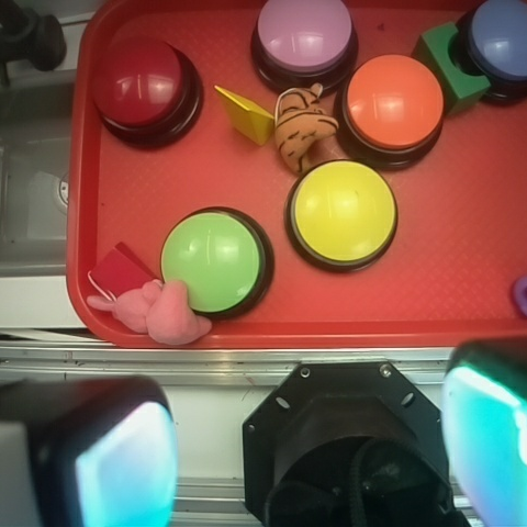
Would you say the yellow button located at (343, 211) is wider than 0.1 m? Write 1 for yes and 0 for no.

0

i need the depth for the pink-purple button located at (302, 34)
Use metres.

0.257

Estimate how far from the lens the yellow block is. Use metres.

0.236

